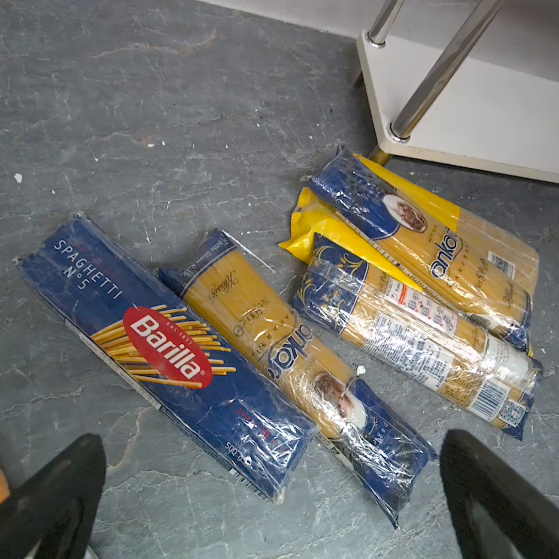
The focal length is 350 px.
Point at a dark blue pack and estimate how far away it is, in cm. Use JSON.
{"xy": [129, 318], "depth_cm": 26.8}
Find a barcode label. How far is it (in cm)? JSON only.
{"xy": [494, 394], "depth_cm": 34.6}
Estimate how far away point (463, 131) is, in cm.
45.1
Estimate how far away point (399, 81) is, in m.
0.46
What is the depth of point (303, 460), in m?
0.30
